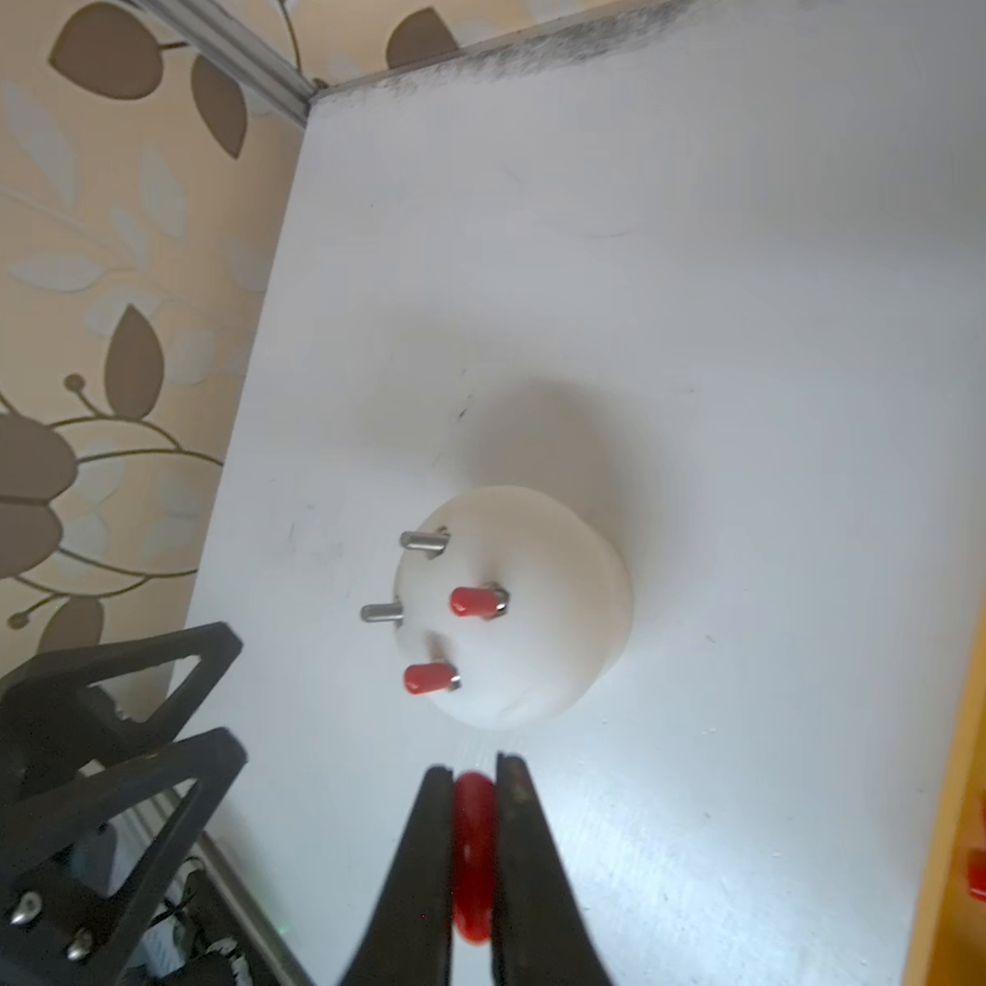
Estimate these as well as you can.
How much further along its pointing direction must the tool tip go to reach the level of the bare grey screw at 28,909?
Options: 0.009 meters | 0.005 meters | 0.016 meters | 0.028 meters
0.028 meters
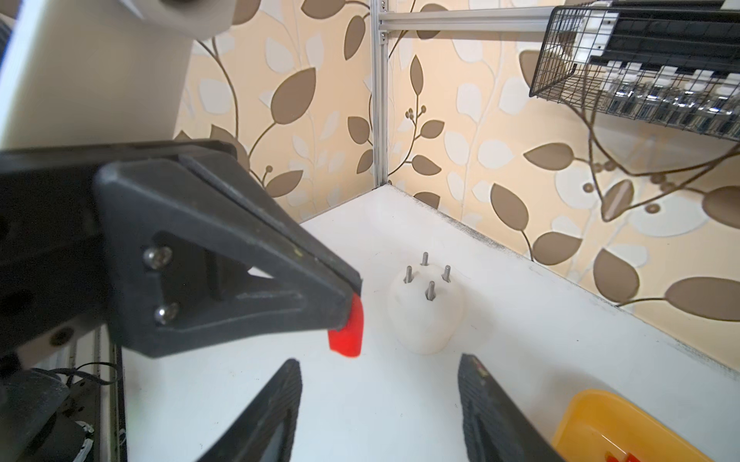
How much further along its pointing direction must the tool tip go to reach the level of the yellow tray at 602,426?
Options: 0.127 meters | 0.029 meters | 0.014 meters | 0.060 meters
0.127 meters
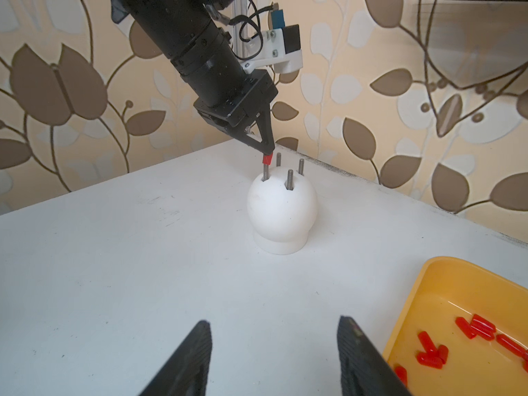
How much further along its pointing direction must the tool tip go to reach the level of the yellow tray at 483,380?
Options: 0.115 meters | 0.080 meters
0.080 meters
